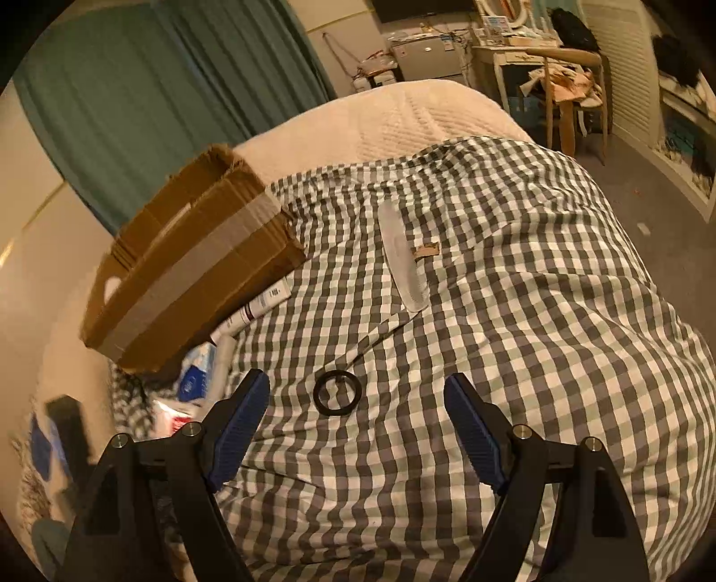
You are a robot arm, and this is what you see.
How far away does pixel 350,255 sit from the point where this was shot, in cm? Answer in a sentence.
From the lens, pixel 350,255 is about 31.8 centimetres away.
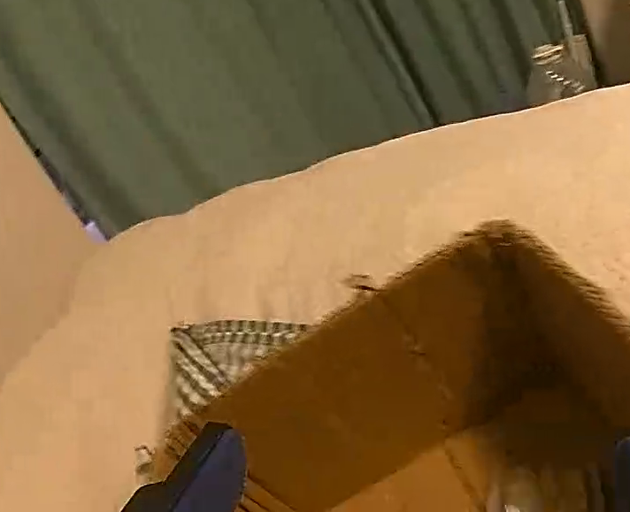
How far away does pixel 326,44 sit from the point where this was shot, in cm? Answer in a sentence.
From the lens, pixel 326,44 is about 212.2 centimetres away.
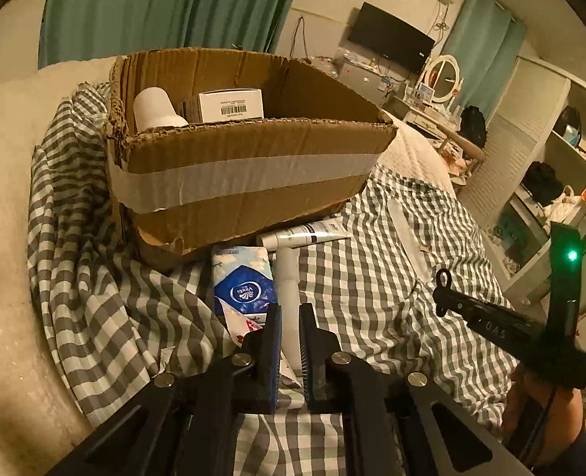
How far away does pixel 313,261 sit from the point where this was shot, in cm? Answer in a sentence.
From the lens, pixel 313,261 is about 26.7 centimetres away.
